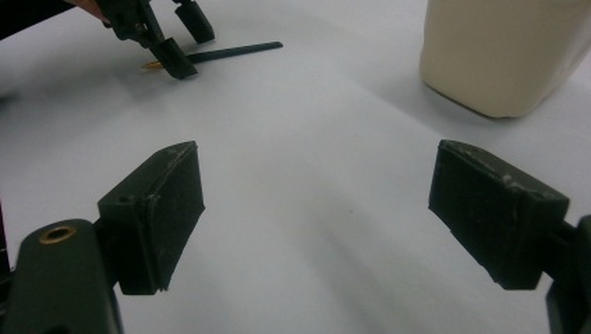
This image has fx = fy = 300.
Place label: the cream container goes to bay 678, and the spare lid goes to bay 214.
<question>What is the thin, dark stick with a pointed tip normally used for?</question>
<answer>Writing or drawing</answer>
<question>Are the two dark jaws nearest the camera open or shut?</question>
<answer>Open</answer>
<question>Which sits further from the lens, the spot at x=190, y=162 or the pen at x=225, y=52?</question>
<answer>The pen at x=225, y=52 lies farther out.</answer>
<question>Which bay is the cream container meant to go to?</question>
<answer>The cream container goes to bay 678.</answer>
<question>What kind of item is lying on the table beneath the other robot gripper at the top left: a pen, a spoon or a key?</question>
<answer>Pen</answer>
